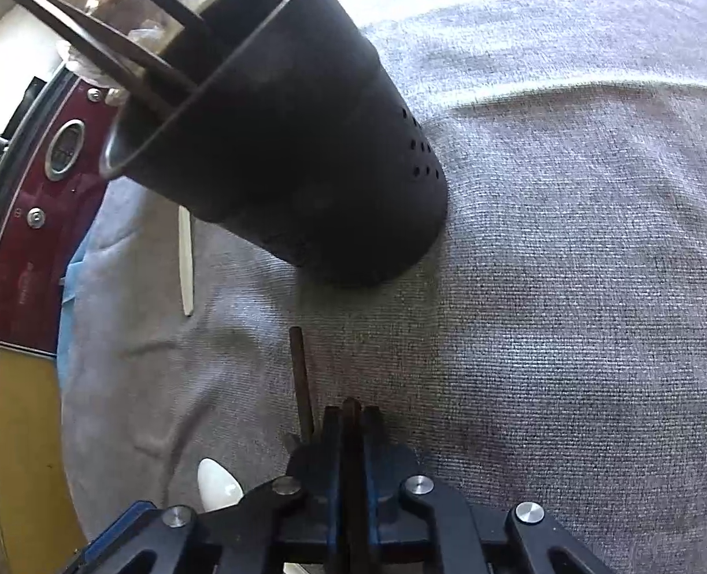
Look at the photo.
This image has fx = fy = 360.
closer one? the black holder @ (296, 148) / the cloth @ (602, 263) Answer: The black holder
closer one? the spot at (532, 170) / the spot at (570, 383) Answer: The spot at (570, 383)
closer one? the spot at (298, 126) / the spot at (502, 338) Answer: The spot at (298, 126)
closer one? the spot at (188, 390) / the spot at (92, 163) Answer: The spot at (188, 390)
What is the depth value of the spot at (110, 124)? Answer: 44.7 centimeters
